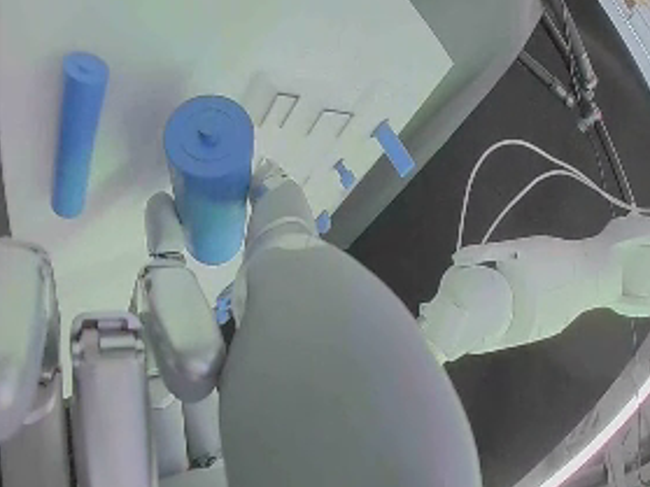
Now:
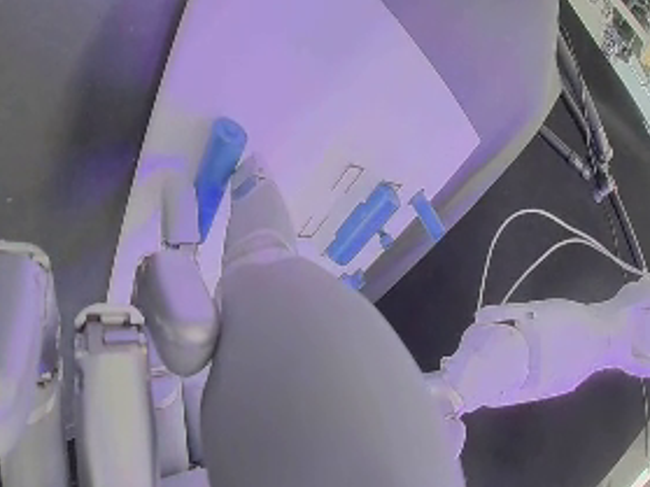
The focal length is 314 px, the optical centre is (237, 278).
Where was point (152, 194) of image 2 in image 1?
[23, 168]
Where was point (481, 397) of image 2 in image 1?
[463, 344]
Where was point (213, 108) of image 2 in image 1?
[68, 48]
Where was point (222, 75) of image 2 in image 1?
[68, 4]
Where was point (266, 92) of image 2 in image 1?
[140, 13]
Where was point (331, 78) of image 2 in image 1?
out of view
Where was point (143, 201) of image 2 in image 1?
[14, 178]
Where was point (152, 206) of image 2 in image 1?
[28, 181]
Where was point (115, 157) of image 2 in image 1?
out of view
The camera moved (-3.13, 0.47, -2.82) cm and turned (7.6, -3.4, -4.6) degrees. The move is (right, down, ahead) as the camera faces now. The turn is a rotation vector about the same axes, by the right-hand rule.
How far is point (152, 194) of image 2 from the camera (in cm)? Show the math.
Match in image 1: (23, 168)
Lens distortion: too large to triangulate
Depth by eye ≈ 13.0 cm
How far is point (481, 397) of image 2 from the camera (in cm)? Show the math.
Match in image 1: (463, 344)
Lens distortion: too large to triangulate
Depth by eye ≈ 31.4 cm
